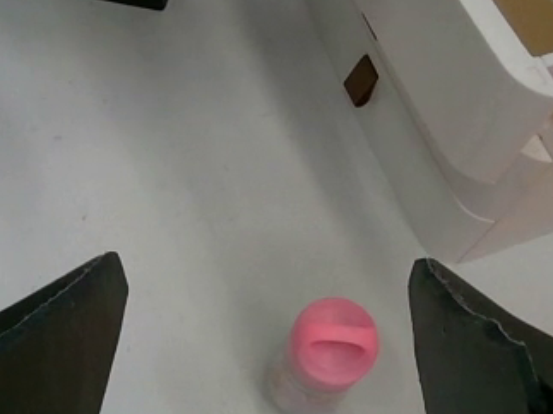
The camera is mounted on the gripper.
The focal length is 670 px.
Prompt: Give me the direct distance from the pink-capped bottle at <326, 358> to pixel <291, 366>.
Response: 2.4cm

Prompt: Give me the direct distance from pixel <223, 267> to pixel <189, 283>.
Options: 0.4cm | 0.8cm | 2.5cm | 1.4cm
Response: 2.5cm

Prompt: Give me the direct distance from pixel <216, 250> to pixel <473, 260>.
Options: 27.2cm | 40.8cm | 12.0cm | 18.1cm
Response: 18.1cm

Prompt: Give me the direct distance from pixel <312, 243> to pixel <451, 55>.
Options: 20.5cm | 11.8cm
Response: 20.5cm

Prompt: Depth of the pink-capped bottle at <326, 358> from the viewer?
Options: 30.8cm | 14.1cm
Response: 30.8cm

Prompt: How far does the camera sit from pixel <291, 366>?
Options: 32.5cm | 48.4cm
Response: 32.5cm

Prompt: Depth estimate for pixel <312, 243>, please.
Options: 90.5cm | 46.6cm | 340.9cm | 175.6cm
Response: 46.6cm

